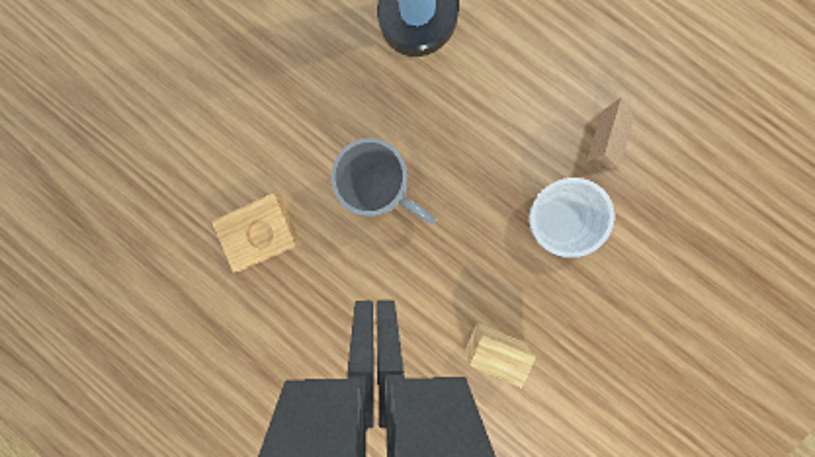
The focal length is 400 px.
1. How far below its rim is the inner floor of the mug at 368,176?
8.1 cm.
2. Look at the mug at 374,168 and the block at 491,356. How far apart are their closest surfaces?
12.5 cm.
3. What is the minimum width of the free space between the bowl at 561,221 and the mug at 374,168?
9.7 cm.
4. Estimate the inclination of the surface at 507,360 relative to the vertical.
89 deg.
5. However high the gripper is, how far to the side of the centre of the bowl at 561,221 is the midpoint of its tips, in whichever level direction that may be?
16.4 cm.
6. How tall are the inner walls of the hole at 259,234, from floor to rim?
0.9 cm.
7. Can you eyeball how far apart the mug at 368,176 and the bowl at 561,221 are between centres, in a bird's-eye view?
20.7 cm.
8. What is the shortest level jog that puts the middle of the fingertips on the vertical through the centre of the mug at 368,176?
9.2 cm.
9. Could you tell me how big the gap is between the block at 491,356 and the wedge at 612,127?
21.3 cm.
